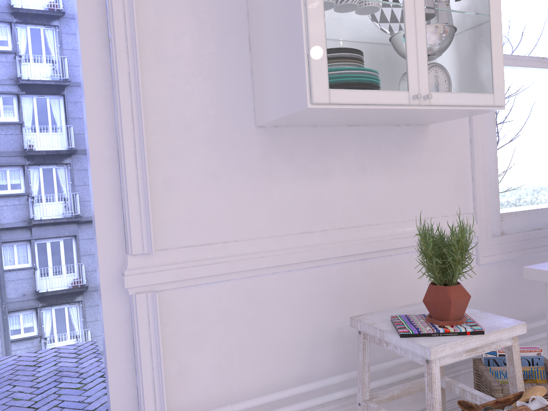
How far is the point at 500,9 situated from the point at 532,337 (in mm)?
1518

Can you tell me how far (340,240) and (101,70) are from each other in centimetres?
106

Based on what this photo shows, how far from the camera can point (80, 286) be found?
4.58m

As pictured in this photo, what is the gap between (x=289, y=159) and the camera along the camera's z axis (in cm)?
178

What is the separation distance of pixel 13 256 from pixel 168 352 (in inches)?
134

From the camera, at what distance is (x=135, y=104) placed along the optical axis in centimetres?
152

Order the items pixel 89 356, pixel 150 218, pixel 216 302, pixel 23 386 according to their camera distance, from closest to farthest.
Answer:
1. pixel 150 218
2. pixel 216 302
3. pixel 23 386
4. pixel 89 356

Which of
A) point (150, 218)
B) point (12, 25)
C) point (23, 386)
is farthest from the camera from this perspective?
point (12, 25)

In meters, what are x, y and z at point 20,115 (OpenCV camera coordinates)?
(-2.32, -0.83, 4.35)

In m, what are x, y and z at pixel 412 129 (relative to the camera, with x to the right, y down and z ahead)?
(0.59, -0.32, 2.03)

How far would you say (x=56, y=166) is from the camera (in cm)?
448

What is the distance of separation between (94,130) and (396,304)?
4.49 feet

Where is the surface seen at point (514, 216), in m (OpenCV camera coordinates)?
(1.19, 0.05, 2.36)

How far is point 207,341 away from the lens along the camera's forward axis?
1.65 metres

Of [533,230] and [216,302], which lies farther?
[533,230]

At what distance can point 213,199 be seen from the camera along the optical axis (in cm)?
166

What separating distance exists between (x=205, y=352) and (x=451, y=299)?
32.9 inches

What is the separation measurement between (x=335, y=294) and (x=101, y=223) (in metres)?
0.92

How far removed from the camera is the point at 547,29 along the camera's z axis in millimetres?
2620

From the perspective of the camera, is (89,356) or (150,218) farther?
(89,356)

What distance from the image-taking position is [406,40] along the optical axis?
1514mm

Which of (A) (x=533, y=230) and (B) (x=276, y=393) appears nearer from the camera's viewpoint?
(B) (x=276, y=393)

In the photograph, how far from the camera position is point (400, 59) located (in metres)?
1.50
